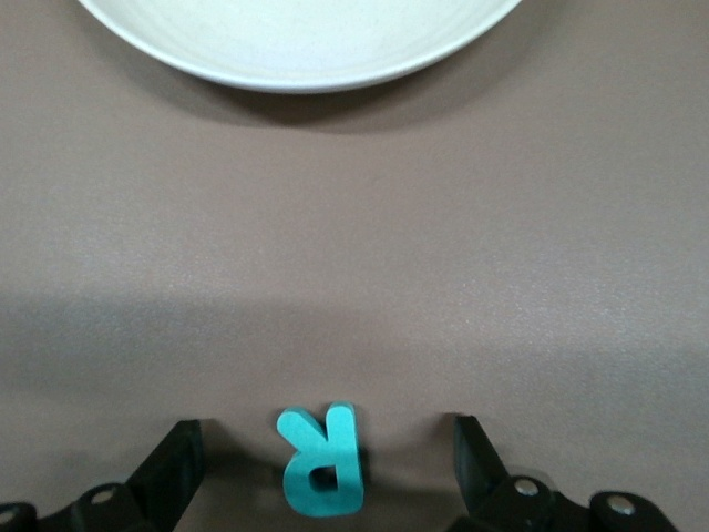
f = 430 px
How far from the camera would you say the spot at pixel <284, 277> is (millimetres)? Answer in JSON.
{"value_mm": 155}

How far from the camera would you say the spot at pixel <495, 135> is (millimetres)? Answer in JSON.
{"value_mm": 160}

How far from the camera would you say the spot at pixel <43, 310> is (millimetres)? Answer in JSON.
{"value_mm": 156}

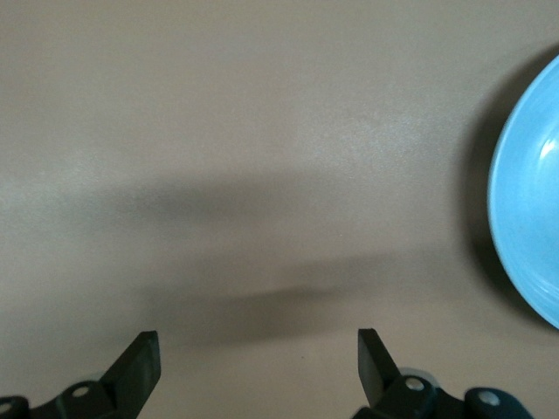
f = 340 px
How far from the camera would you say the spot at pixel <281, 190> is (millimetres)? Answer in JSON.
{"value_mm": 221}

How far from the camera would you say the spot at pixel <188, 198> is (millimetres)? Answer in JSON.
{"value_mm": 224}

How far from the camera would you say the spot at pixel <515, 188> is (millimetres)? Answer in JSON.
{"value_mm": 204}

